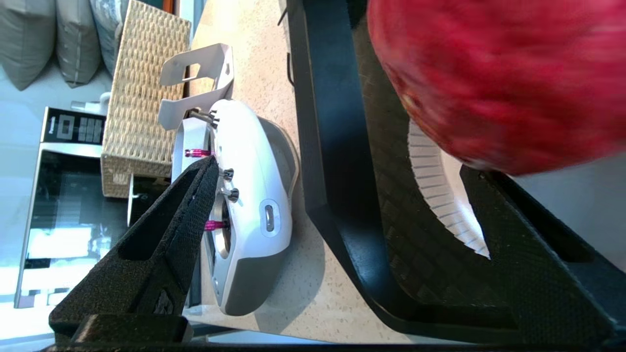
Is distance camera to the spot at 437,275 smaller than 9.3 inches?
Yes
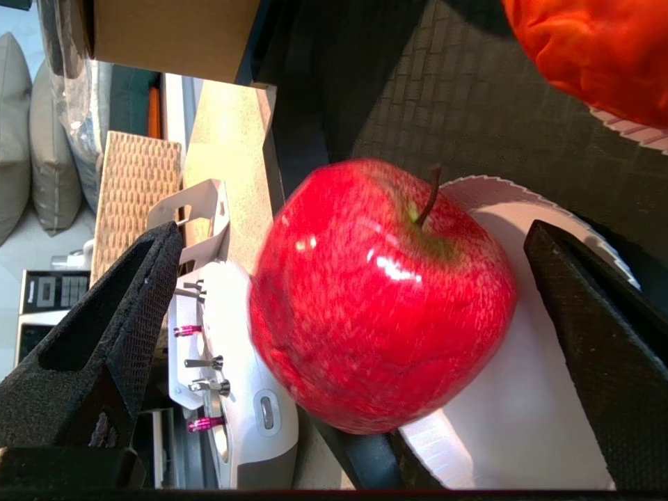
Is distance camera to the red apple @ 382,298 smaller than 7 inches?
Yes
